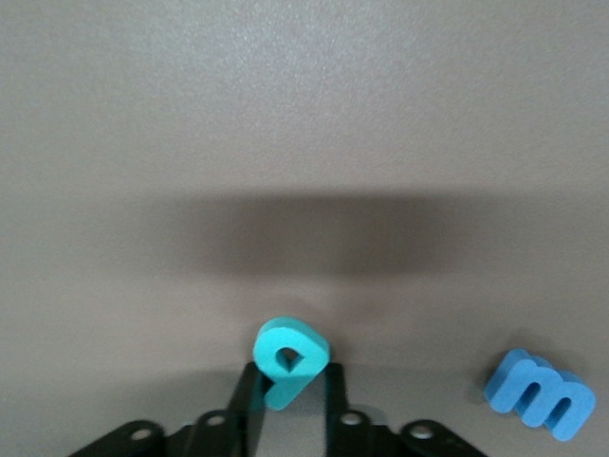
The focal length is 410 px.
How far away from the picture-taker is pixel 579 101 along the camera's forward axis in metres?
0.127

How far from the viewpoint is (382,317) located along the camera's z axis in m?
0.146

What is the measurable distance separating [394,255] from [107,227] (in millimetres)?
100

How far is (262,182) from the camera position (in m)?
0.138

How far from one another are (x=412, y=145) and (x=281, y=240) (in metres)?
0.054

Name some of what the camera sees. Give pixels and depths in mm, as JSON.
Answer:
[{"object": "teal looped letter", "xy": [285, 360], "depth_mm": 147}]

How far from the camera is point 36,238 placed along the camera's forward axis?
5.77 inches

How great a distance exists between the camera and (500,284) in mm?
141

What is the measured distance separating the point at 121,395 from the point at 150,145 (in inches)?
3.77

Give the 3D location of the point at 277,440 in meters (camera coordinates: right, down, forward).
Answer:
(-0.010, 0.083, 0.159)

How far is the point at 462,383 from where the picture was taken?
0.492ft

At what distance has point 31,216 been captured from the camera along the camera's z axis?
14.5 centimetres

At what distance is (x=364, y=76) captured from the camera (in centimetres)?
12.9

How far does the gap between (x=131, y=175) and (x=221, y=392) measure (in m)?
0.086

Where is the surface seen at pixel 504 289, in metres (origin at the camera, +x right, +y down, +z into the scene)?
(0.071, 0.021, 0.142)
